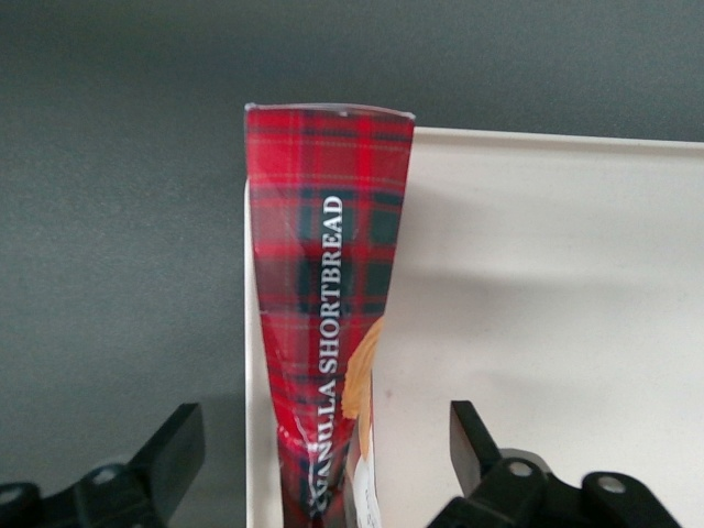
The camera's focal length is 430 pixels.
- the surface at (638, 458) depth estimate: 23.2 centimetres
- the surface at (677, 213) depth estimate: 22.7 centimetres
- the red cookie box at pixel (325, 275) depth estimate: 10.2 centimetres
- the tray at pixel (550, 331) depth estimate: 22.1 centimetres
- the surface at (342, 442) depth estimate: 11.5 centimetres
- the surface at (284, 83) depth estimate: 19.9 centimetres
